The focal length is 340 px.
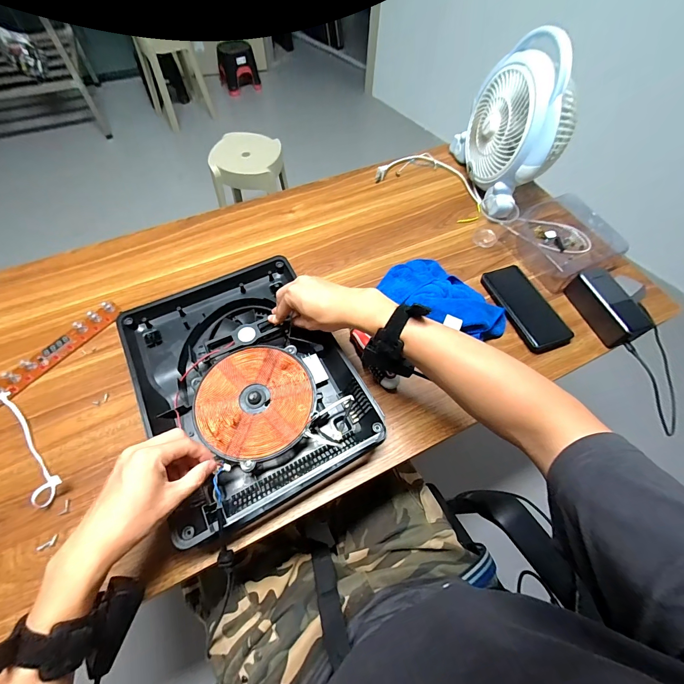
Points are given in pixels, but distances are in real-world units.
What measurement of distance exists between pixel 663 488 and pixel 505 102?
69.1 cm

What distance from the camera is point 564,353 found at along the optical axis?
56.2 cm

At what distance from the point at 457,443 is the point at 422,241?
41.9cm

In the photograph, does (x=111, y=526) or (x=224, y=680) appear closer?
(x=111, y=526)

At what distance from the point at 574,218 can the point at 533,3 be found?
4.602 feet

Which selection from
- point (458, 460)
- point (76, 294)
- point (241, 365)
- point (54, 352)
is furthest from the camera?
point (458, 460)

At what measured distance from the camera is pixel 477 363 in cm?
35.0

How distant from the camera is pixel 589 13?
1221mm

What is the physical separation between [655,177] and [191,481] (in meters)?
1.05

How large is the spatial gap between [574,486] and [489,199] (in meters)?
0.61

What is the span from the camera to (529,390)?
32.4 cm

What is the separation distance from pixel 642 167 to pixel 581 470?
2.835ft

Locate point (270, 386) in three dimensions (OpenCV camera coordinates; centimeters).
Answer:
(-9.7, 6.0, 45.8)

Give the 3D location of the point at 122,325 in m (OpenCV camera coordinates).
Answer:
(-0.322, -0.025, 0.497)

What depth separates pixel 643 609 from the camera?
0.748ft

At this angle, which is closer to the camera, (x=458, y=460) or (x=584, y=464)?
(x=584, y=464)

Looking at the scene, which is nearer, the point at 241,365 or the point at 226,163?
the point at 241,365

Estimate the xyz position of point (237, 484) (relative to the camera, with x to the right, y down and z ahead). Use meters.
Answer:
(-0.133, 0.182, 0.432)

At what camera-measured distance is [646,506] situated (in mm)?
245

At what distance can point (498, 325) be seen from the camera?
0.56m

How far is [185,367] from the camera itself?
0.47 meters

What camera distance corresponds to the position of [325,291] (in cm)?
43.2

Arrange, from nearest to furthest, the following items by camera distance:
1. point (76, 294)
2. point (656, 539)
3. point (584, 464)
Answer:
point (656, 539), point (584, 464), point (76, 294)
